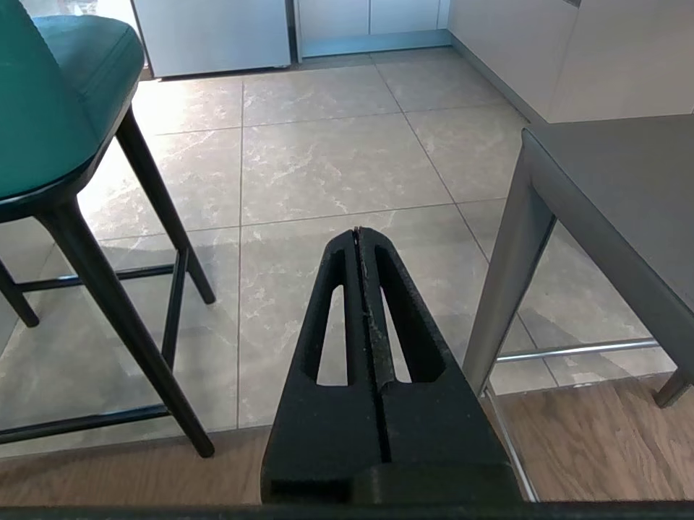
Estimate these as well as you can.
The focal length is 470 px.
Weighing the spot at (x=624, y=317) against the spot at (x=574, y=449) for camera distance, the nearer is the spot at (x=574, y=449).
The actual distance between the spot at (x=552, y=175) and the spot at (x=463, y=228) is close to 0.846 m.
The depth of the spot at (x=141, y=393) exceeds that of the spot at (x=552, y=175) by 0.465 m.
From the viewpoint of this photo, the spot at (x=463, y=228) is 1.254 m away.
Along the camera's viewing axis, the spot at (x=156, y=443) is 0.810 m out.
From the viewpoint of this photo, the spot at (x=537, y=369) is 0.925 m away.
